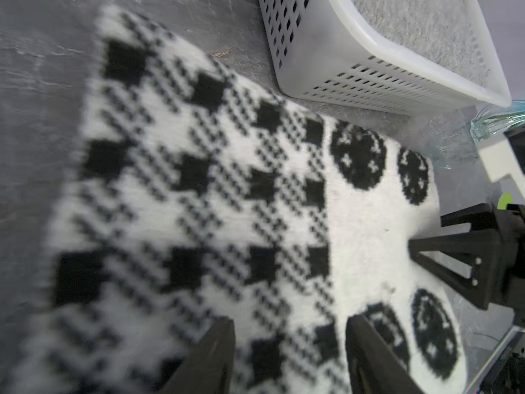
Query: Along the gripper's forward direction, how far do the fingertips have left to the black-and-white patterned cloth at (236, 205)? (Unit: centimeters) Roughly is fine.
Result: Close to 7 centimeters.
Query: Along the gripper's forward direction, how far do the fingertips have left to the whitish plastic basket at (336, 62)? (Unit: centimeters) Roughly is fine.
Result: Close to 12 centimeters.
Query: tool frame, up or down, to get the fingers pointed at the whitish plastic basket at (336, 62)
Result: Go up.
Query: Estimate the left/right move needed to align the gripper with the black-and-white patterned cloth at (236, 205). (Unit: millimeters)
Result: Just about 33 millimeters left.
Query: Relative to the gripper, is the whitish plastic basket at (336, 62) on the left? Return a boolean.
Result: False
